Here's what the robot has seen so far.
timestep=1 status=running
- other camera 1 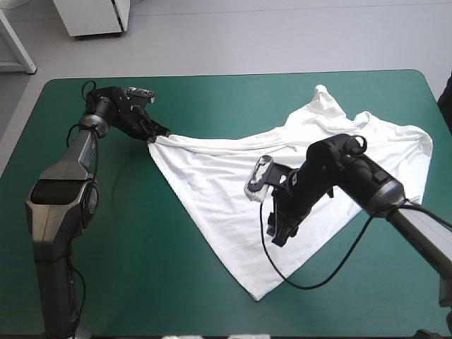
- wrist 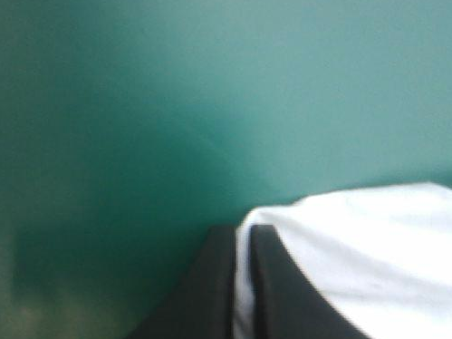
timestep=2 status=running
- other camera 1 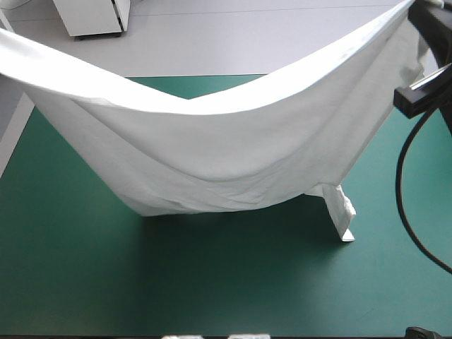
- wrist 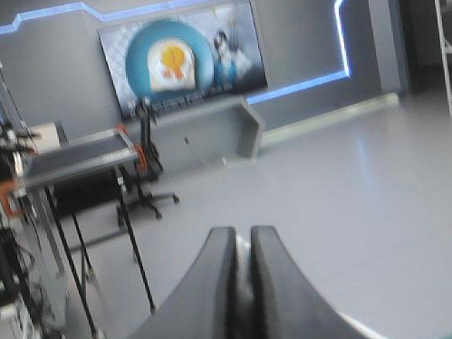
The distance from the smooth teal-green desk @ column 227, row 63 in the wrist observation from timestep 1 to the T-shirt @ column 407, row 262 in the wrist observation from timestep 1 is 7.0 cm.
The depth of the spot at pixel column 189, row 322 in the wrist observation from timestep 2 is 7.6 cm.
